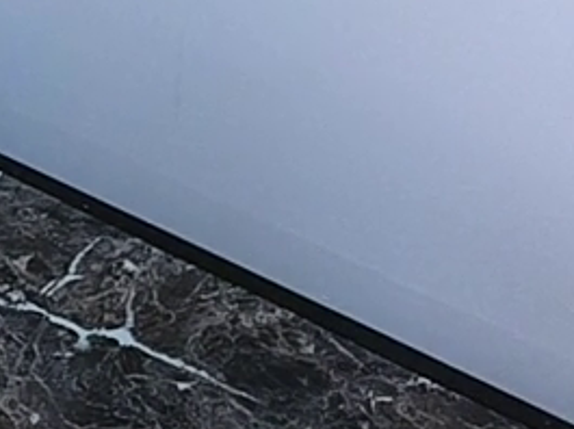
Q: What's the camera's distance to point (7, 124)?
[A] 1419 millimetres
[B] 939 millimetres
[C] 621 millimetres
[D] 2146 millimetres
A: [C] 621 millimetres
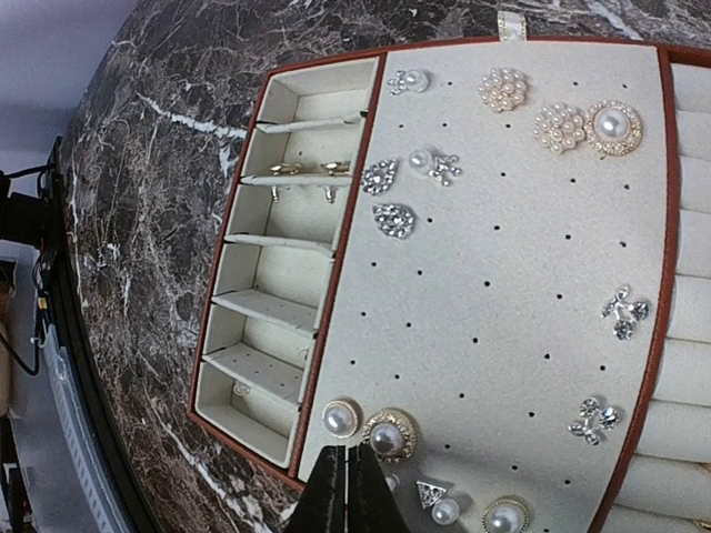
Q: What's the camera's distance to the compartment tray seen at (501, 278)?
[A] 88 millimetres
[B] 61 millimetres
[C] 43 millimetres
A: [A] 88 millimetres
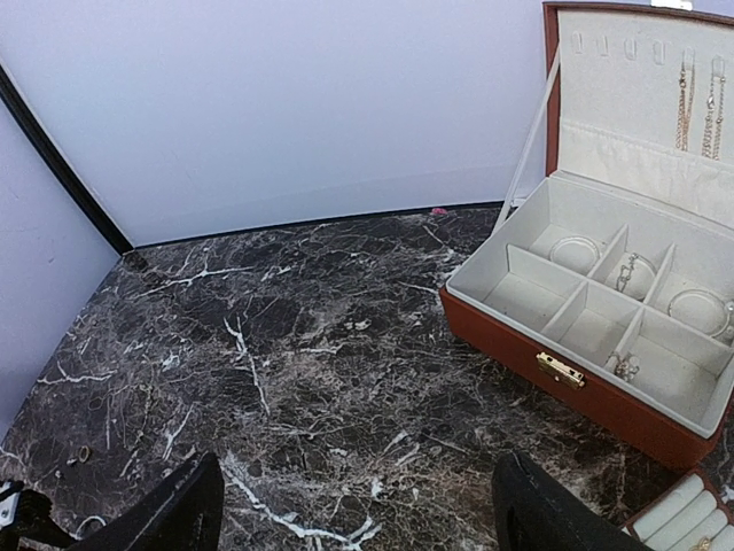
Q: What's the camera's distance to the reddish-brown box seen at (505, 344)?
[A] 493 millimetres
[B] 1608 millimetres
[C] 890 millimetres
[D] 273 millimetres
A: [D] 273 millimetres
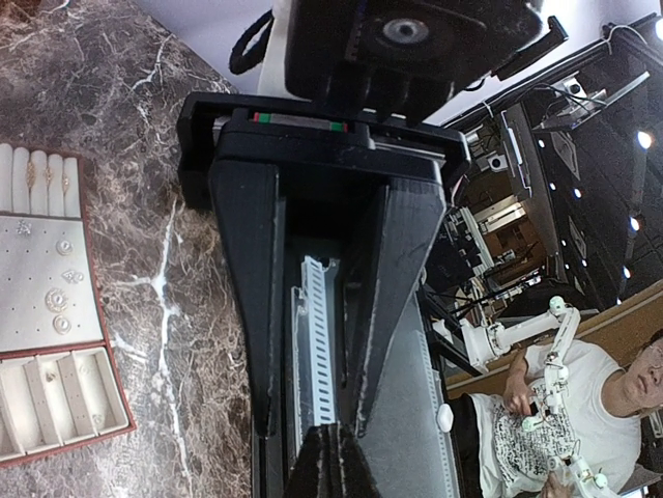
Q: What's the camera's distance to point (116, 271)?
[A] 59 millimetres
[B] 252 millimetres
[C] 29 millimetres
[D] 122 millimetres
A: [B] 252 millimetres
